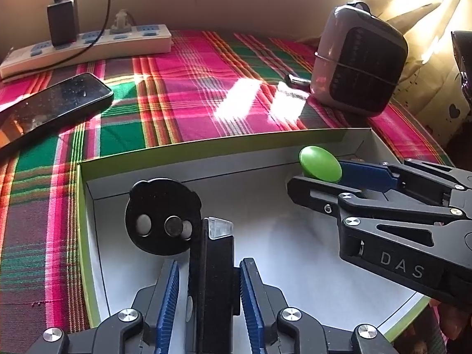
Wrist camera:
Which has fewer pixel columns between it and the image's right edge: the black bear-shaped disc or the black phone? the black bear-shaped disc
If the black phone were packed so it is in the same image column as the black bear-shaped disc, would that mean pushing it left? no
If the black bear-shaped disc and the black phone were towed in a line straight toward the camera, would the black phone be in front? no
